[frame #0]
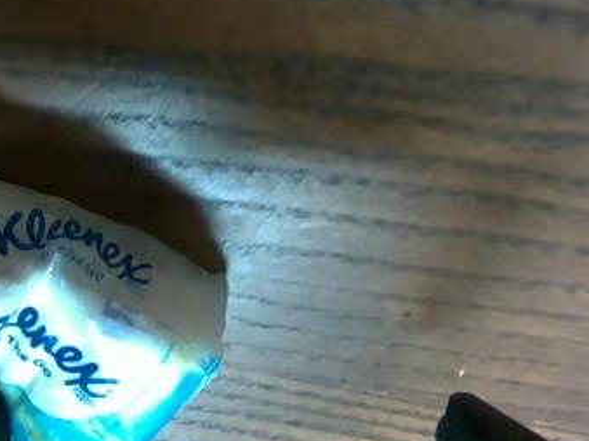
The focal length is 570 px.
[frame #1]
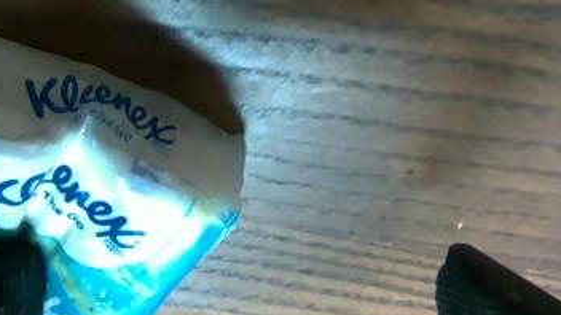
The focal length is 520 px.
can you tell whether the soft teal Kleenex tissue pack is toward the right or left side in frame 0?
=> Left
